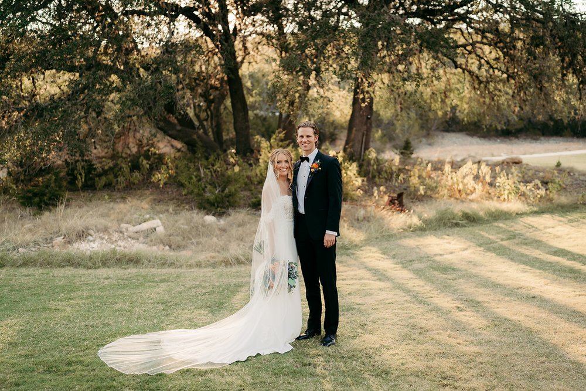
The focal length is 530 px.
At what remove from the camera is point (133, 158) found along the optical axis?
1312 cm

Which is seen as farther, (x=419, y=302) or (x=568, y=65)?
(x=568, y=65)

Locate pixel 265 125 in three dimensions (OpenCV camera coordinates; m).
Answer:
(-1.01, -2.60, 19.58)

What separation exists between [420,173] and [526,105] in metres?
2.94

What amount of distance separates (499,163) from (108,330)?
14480 millimetres

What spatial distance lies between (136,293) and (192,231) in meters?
3.15

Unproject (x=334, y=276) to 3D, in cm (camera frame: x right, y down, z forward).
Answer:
(35, 68, 443)

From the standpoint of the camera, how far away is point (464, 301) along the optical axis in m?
5.58

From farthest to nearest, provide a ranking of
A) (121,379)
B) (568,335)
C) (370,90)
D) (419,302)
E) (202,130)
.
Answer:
1. (202,130)
2. (370,90)
3. (419,302)
4. (568,335)
5. (121,379)

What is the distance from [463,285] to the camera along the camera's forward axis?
6262mm

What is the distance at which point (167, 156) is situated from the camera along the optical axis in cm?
1326

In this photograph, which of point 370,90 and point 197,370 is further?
point 370,90

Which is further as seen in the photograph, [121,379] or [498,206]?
[498,206]

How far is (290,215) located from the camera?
14.5ft

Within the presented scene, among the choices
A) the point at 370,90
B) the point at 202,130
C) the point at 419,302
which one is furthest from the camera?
the point at 202,130

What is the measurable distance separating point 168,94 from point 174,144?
22.5ft

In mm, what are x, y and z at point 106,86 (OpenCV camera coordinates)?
(-3439, -2008, 9750)

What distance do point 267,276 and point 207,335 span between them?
0.68 m

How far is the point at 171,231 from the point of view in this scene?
8.88 m

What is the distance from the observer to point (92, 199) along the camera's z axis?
11.3 meters

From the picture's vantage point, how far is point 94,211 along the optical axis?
32.2 feet

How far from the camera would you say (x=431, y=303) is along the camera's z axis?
18.2ft

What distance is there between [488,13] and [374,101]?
4544mm
